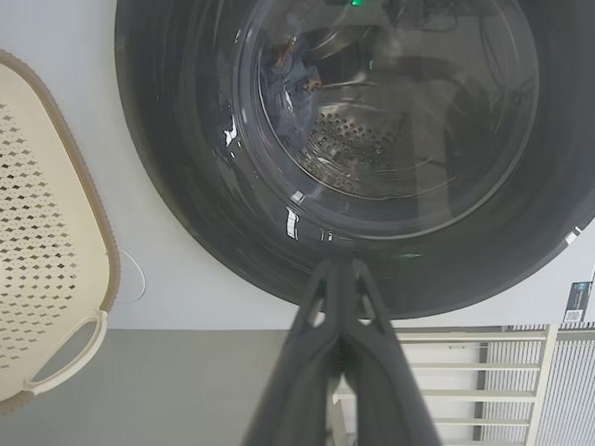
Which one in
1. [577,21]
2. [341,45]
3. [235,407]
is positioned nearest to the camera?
[577,21]

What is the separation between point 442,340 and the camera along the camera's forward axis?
1819 millimetres

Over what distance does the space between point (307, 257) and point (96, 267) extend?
0.822 feet

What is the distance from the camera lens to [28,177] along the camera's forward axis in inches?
18.96

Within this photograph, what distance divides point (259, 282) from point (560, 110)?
0.36 m

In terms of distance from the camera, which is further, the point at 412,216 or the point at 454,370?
the point at 454,370

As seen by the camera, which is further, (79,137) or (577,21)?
(79,137)

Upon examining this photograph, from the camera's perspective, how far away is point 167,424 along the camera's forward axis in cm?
84.3

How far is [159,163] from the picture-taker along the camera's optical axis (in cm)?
43.4

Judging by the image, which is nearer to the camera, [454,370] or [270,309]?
[270,309]

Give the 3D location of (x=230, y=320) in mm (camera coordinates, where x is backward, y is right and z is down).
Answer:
(-587, -91, 138)

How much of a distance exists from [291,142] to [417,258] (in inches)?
7.68

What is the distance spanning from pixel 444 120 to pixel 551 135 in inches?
4.19

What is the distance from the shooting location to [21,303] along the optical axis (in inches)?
19.97

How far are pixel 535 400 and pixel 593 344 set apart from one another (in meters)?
0.38

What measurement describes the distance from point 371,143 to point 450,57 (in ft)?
0.41

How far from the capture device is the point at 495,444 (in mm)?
2025

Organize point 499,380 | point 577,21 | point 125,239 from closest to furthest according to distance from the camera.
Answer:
1. point 577,21
2. point 125,239
3. point 499,380

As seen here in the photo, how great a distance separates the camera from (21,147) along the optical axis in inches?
18.27

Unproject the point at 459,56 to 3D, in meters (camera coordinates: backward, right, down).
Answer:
(-0.386, 0.159, -0.165)

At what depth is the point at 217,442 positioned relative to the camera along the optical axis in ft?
3.40

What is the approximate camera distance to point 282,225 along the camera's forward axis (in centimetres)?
47.2

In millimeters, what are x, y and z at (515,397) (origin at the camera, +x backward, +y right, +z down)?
(-1747, 1005, 813)
